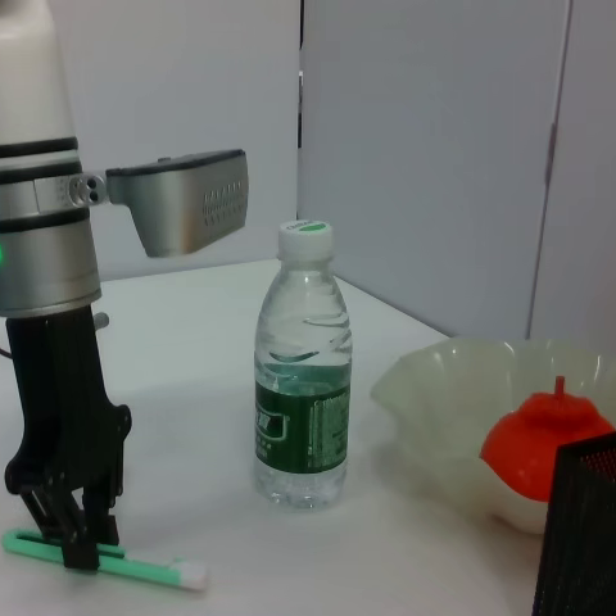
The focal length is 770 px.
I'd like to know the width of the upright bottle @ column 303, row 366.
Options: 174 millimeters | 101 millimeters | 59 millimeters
59 millimeters
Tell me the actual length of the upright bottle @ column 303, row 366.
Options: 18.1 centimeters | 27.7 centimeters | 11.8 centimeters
18.1 centimeters
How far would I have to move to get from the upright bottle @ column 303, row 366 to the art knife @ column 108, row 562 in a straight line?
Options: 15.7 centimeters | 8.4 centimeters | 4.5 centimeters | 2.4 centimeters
15.7 centimeters
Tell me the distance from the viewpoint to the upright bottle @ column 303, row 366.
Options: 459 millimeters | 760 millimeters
459 millimeters
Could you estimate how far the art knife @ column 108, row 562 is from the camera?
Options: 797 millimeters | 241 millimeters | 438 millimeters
438 millimeters
